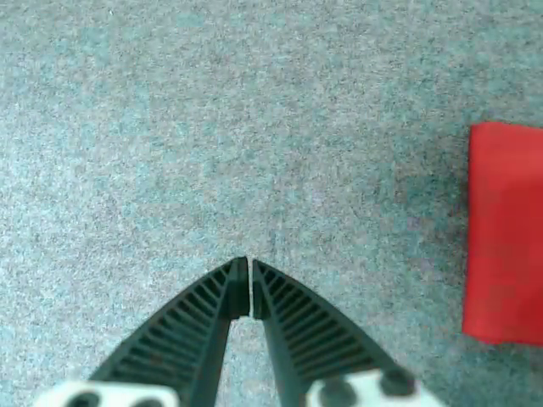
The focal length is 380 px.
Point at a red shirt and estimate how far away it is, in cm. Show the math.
Location: (504, 237)
Edges: (502, 123), (502, 342)
Apparent size = 342 − 123 = 219 px
Actual size ≈ 15.0 cm
Depth = focal length × actual size ÷ apparent size = 380 × 15.0 ÷ 219 = 26.0 cm
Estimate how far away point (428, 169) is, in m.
0.293
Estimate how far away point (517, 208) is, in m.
0.259
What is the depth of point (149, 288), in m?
0.323
